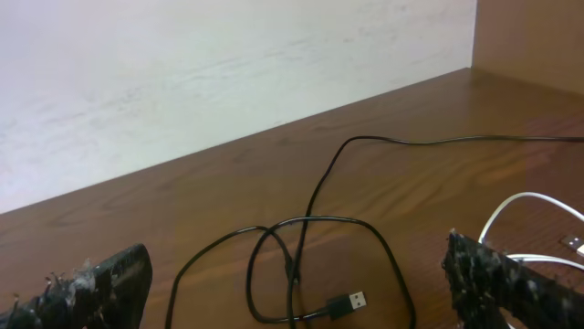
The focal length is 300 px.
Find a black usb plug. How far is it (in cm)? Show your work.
Location: (343, 304)
Edges: (328, 311), (363, 296)
Apparent size = √((363 − 328)² + (311 − 296)²) = 38 px
Actual size ≈ 3.3 cm
Distance = focal length × actual size / apparent size = 300 × 3.3 / 38 = 26.1 cm
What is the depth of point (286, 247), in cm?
33.4
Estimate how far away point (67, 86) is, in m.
0.499
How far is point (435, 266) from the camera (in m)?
0.275
